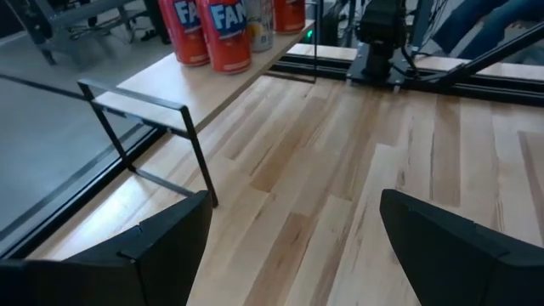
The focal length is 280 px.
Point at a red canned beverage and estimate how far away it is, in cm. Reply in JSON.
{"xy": [223, 15], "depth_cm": 36.1}
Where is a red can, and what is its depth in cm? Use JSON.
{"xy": [188, 30], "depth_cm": 41.4}
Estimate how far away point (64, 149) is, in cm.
198.9
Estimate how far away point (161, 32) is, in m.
3.356
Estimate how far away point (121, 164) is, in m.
0.503
